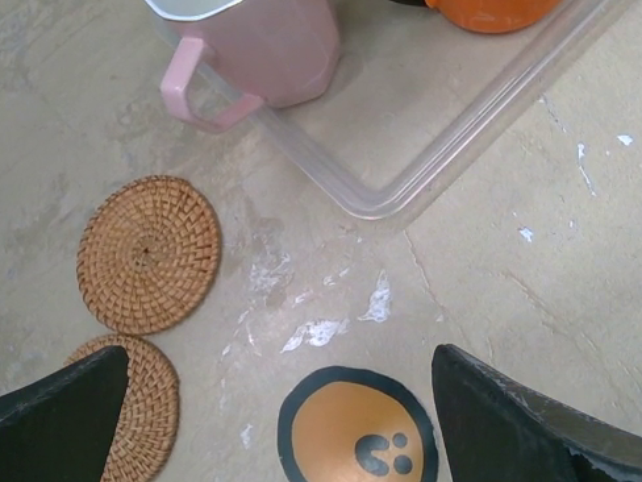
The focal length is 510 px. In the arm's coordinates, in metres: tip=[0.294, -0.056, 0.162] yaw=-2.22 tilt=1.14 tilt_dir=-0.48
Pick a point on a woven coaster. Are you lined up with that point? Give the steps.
Woven coaster: pixel (149, 252)
Going straight down, the gripper lands at: (376, 387)
Gap right in the image ≈ -0.146 m
Gap up in the image ≈ 0.089 m
Image right, in the arm's axes = (cos(yaw), sin(yaw)) = (cos(-2.22), sin(-2.22)) = (-0.605, -0.797)
Image up, in the arm's axes = (-sin(yaw), cos(yaw)) = (0.797, -0.605)
Move = gap right × image right + gap up × image up = -0.146 × (-0.605, -0.797) + 0.089 × (0.797, -0.605) = (0.159, 0.063) m
New position = tip + move = (0.294, -0.056) + (0.159, 0.063) = (0.453, 0.007) m
Distance to move = √(0.159² + 0.063²) = 0.171 m
Lined up (within 0.02 m)? 0.171 ≥ 0.02, so no
